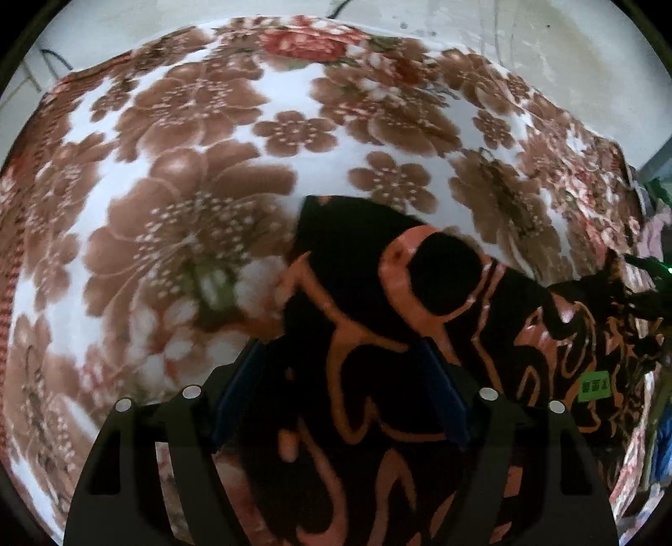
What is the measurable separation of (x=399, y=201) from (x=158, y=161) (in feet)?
0.802

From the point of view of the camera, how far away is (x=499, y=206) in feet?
0.882

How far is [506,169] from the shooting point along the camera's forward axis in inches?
12.35

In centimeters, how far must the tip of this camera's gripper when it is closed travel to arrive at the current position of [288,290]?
6.3

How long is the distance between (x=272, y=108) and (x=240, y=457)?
0.333 meters

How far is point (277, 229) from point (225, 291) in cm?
6.3

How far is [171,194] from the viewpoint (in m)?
0.186

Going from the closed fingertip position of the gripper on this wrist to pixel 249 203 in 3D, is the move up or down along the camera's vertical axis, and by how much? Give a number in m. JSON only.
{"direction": "up", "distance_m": 0.096}

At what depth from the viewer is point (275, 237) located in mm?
192

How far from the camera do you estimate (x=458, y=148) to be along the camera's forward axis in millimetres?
295

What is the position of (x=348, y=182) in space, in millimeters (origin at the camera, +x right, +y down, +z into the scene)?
(7, -86, 225)

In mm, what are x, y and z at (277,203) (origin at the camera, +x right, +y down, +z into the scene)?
(-52, -61, 203)

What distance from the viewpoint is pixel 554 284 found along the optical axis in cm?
24.1

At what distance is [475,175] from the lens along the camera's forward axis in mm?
280

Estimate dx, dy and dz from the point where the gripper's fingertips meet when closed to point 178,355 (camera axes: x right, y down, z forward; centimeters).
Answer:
(-11.0, 1.9, 1.4)

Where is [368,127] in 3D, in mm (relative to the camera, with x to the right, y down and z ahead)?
(33, -174, 264)

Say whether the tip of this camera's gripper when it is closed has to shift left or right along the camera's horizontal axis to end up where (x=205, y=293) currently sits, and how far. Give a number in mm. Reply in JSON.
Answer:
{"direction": "left", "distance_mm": 95}

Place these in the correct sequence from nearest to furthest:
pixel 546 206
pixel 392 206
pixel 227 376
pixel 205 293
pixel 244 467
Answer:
pixel 227 376, pixel 244 467, pixel 205 293, pixel 392 206, pixel 546 206

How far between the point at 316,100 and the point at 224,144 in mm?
130

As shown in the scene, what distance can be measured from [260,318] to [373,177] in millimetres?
165

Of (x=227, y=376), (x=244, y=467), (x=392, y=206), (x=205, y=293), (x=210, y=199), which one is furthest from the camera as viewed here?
(x=392, y=206)

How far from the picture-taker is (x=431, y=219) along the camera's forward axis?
22.8cm

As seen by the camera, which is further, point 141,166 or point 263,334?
point 141,166

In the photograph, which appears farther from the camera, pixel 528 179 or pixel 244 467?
pixel 528 179

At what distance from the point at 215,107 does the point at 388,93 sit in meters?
0.227

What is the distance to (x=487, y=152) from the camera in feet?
1.042

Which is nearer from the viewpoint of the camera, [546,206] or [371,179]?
[371,179]
